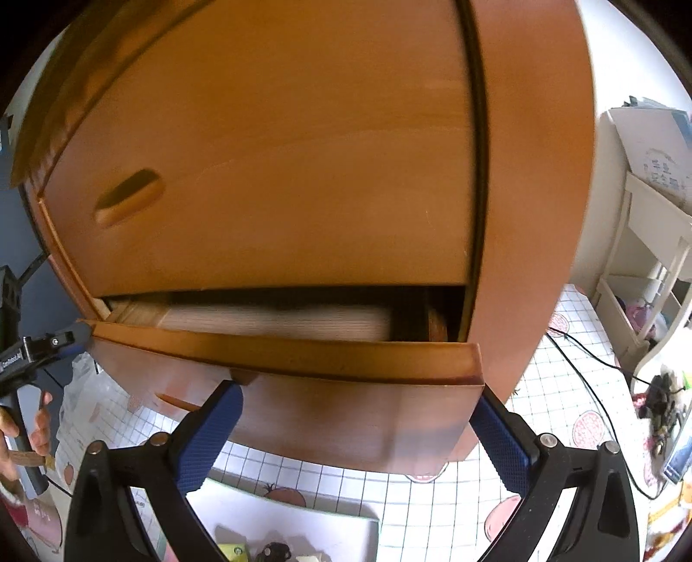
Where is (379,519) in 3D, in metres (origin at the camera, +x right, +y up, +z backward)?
(0.042, -0.271, -0.250)

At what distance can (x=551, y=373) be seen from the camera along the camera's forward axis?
1.122ft

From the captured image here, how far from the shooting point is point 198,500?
0.916ft

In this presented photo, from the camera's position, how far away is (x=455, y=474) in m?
0.276

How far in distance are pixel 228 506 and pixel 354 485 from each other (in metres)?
0.191

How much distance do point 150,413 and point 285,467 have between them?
32.8cm

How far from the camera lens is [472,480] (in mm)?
262

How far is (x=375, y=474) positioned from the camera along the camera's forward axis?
11.86 inches

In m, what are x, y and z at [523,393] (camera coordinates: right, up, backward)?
(0.279, -0.143, -0.335)

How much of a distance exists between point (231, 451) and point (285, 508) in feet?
0.425

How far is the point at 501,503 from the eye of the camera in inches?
8.83

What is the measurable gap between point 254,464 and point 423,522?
25.2 centimetres

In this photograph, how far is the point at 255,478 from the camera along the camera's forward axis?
311 mm

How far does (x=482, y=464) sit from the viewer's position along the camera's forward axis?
276 mm

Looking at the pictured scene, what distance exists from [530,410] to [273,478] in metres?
0.392

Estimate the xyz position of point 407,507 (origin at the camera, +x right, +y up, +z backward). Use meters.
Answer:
(0.077, -0.257, -0.256)

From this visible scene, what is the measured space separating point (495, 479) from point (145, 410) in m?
0.640

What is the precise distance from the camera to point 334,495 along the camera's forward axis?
0.936ft
